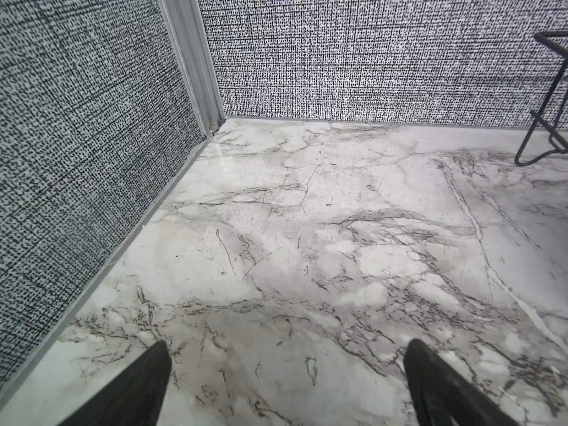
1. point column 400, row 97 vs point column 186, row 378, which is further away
Point column 400, row 97 is further away.
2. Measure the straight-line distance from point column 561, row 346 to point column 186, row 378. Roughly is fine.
Roughly 264 mm in a straight line.
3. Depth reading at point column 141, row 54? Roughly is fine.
Close to 328 mm.
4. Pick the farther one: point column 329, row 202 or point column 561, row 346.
The more distant is point column 329, row 202.
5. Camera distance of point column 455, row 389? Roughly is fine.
The depth is 68 mm.
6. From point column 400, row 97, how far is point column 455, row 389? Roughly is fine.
Straight line: 416 mm.
